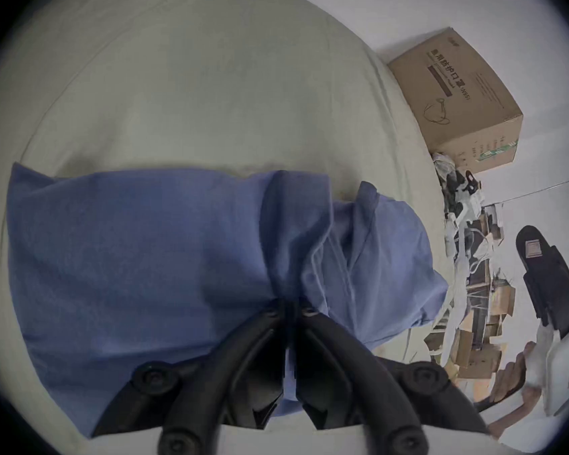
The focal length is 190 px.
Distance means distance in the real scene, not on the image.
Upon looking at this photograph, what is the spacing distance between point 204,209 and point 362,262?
0.389 ft

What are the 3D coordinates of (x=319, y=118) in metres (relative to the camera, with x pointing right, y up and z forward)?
(0.037, 0.120, 0.186)

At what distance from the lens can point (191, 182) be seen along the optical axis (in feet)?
0.321

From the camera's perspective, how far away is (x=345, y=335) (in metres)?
0.068

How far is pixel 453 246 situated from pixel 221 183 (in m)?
0.714

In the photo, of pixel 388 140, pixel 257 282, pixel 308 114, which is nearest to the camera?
pixel 257 282

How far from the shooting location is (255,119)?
5.48 inches

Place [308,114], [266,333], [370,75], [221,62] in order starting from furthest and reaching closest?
[370,75] > [308,114] > [221,62] > [266,333]

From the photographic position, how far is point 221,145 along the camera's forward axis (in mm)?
120

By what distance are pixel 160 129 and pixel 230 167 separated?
5.6 centimetres

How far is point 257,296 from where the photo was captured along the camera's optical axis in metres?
0.106

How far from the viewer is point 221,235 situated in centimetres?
10.2

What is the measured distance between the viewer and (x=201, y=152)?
11.2 centimetres

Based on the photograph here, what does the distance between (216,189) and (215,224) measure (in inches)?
0.82

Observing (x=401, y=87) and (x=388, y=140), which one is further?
(x=401, y=87)

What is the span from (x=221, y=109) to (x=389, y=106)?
0.457 m

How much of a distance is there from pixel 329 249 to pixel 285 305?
52mm

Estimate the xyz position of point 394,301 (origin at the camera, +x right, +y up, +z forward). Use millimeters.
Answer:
(105, -72, 154)

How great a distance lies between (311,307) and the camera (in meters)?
0.092

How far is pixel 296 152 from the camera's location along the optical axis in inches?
6.19

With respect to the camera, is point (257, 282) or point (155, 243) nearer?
point (155, 243)

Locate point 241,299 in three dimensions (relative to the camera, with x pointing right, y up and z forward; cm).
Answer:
(-2.4, -4.1, 10.2)
